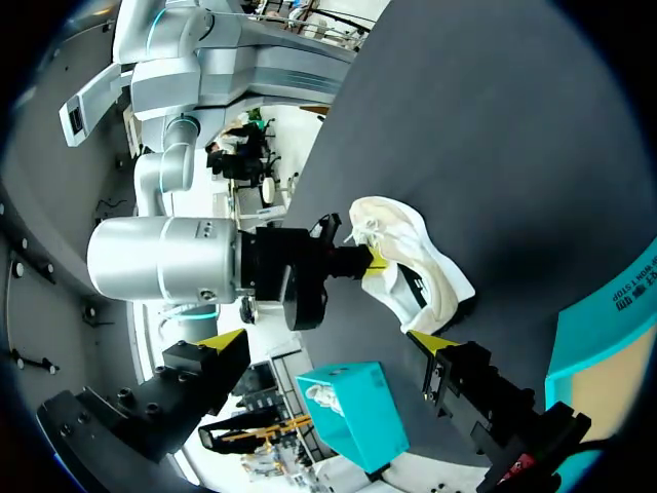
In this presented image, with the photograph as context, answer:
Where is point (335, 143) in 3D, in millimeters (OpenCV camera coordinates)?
(23, -291, 531)

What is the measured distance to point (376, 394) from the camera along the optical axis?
0.439 meters

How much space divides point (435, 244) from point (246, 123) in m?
4.631

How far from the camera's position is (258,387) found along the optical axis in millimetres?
2278

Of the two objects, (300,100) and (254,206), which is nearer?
(300,100)

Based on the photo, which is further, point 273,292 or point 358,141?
point 358,141

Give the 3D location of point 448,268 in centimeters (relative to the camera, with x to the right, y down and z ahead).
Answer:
(18.6, 2.5, 29.5)

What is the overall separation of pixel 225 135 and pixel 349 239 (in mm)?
3659

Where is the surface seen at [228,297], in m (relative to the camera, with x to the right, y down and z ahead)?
(-0.098, 0.045, 0.198)

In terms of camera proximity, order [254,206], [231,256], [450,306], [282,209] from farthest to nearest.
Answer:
[254,206], [282,209], [450,306], [231,256]

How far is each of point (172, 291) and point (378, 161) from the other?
0.416 meters

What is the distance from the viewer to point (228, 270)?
0.187m

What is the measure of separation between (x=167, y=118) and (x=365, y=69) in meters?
0.642

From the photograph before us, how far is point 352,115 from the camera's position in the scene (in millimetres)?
450

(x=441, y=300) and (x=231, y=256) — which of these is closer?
(x=231, y=256)

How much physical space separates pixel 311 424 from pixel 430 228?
10.390 ft

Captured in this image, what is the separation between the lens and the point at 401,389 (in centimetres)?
41.9

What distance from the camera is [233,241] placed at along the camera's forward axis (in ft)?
0.642

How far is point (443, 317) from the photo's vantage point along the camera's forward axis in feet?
0.838

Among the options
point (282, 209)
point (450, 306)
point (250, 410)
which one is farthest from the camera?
point (282, 209)

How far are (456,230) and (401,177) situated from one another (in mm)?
143

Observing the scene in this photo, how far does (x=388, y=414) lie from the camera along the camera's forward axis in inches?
16.54

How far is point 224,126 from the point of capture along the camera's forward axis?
648 millimetres
